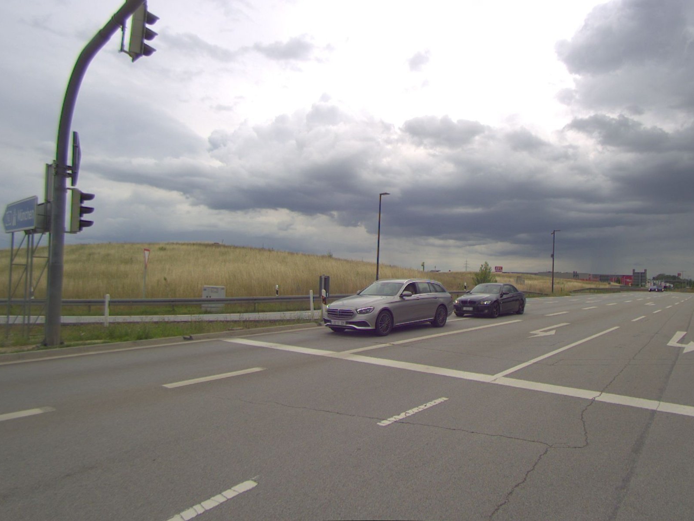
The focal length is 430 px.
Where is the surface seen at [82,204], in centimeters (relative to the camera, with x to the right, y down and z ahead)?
(-591, -121, 1000)

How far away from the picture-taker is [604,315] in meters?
16.0

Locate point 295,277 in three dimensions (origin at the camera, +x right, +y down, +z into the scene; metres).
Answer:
(-3.70, 1.17, 31.27)

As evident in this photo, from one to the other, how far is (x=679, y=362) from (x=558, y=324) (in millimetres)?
5931

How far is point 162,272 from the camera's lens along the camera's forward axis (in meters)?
28.4

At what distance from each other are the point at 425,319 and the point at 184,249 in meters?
41.4

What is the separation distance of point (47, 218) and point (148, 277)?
64.8 ft

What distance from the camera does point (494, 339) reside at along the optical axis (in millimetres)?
9722

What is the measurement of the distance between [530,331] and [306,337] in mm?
6045

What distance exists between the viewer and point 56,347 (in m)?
8.91

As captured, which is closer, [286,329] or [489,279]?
[286,329]

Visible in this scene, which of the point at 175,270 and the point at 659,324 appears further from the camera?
the point at 175,270

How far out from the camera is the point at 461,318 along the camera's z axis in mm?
14650

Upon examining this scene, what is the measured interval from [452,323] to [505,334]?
2.53 metres

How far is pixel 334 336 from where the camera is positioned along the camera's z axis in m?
10.4

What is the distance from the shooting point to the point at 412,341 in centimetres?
951

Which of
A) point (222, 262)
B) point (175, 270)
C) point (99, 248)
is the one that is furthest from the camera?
point (99, 248)

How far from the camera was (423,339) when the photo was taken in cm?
972

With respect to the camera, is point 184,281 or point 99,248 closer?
point 184,281

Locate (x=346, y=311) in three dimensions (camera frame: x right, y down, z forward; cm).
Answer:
(0, 128, 1115)

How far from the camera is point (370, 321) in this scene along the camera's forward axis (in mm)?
11086

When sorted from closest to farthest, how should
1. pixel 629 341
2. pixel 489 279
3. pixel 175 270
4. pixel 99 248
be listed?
pixel 629 341, pixel 175 270, pixel 489 279, pixel 99 248

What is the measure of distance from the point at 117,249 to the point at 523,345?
48.5 metres
